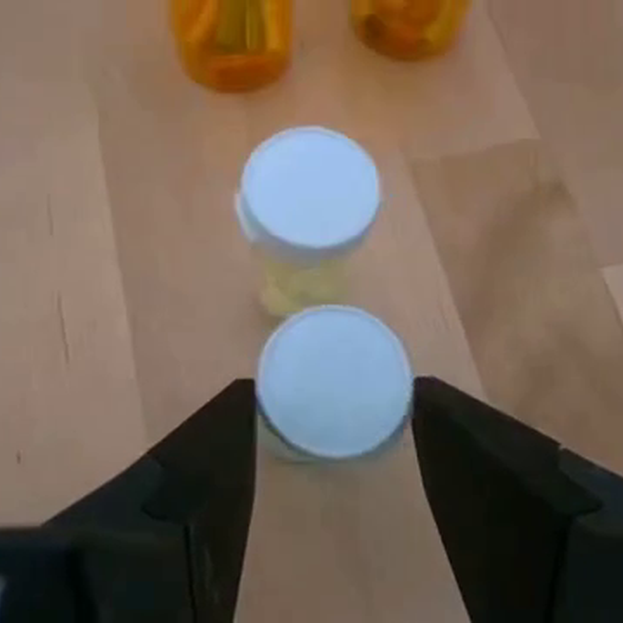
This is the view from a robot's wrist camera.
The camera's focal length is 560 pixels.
Looking through the back of a transparency of this image, is the small bottle @ [409, 28] on the right or left of the orange bottle @ [232, 33]? left
Which of the white cap @ [310, 192] or the small bottle @ [409, 28] could a straight wire from the camera reach using the shorter length? the white cap
In this frame rotated by 180 degrees, is the small bottle @ [409, 28] to the left or right of the white cap @ [310, 192]? left
After applying np.flipud to the image, which would appear higher, the small bottle @ [409, 28] or the white cap @ [310, 192]? the white cap
